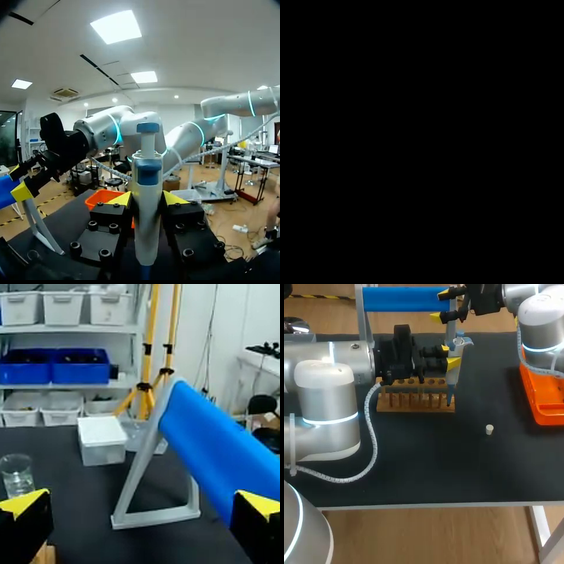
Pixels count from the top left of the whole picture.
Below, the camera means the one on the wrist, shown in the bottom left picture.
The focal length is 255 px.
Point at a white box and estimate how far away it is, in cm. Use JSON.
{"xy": [104, 439], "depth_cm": 56.9}
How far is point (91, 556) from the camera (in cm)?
34.5
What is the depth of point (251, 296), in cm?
249.7
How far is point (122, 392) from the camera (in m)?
2.349
